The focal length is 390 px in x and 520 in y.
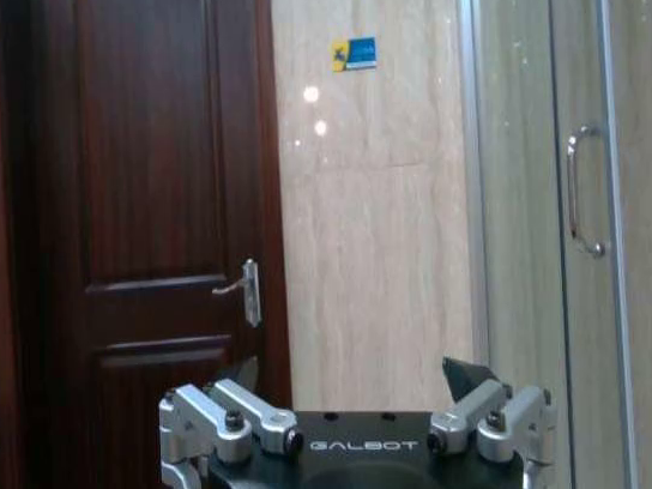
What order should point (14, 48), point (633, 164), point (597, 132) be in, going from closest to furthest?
point (597, 132), point (633, 164), point (14, 48)

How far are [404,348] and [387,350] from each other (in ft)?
0.157

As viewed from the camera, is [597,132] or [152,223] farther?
[152,223]

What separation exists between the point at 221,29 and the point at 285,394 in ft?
2.785

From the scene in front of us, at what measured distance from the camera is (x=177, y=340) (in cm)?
119.3

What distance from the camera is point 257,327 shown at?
1.185m

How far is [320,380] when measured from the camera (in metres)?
1.086

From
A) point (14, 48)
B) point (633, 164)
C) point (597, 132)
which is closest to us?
point (597, 132)

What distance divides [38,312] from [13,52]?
1.905ft

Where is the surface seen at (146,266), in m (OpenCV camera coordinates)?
(-0.553, 0.050, 1.195)

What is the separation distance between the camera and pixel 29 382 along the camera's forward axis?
113.1 cm

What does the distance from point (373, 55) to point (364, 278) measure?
0.477 meters

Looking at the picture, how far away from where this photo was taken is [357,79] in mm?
1092

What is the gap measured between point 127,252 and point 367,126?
0.787m

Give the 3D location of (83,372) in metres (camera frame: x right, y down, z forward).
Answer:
(-0.748, 0.295, 1.194)

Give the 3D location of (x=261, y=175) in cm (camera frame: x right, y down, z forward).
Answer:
(-17.8, -14.6, 107.8)

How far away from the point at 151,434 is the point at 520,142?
1.270 meters

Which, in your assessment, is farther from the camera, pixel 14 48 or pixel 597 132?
pixel 14 48

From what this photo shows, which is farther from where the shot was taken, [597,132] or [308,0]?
[308,0]

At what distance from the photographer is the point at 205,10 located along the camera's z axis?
1193 mm

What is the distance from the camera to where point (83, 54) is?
120.1 centimetres

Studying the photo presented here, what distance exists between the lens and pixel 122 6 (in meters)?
1.200

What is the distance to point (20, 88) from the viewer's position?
1149 millimetres
